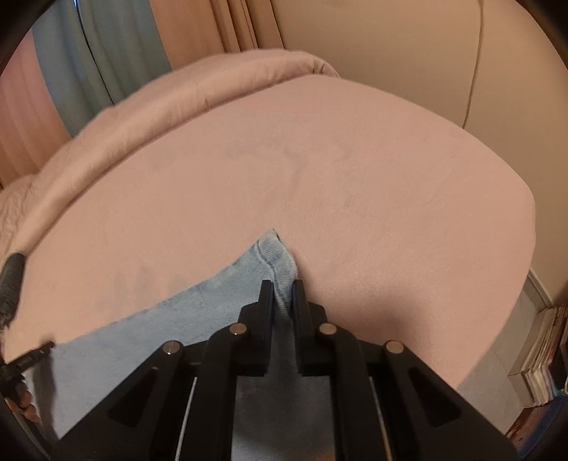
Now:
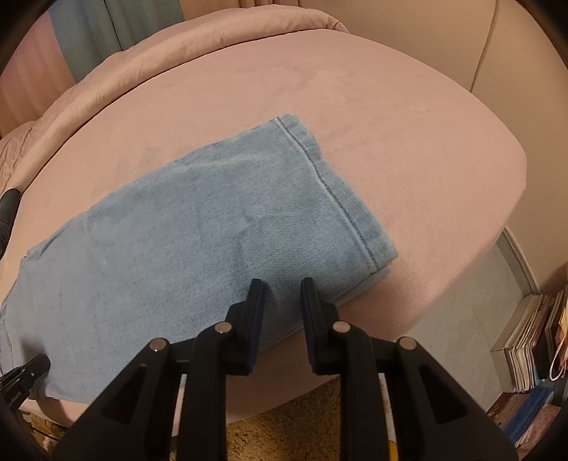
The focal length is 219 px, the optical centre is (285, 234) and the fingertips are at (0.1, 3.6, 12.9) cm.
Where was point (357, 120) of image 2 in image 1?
[358, 239]
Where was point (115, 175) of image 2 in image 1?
[115, 291]
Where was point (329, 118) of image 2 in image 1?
[327, 242]
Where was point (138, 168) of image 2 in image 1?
[136, 292]
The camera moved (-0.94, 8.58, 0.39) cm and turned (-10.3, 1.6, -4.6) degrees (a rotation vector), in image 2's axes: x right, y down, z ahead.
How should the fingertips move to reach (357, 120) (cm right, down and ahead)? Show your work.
In image 1: (358, 239)
Lens distortion: too large to triangulate
Estimated depth ≈ 18.4 cm
Right of the camera ≈ 7.1 cm
Down from the camera ≈ -11.1 cm
From the fingertips = (right, down, depth) - fingertips = (7.1, -11.1, 18.4) - (0.1, 3.6, 12.9) = (7.0, -14.7, 5.5) cm
Is that point where the fingertips would close? no
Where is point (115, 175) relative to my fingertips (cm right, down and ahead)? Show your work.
In image 1: (115, 291)
Lens distortion: too large to triangulate
Estimated depth ≈ 18.7 cm
Right of the camera ≈ -19.5 cm
Down from the camera ≈ -6.8 cm
From the fingertips = (right, down, depth) - fingertips = (-19.5, -6.8, 18.7) - (0.1, 3.6, 12.9) = (-19.6, -10.4, 5.8) cm
Is that point where the fingertips would close? no
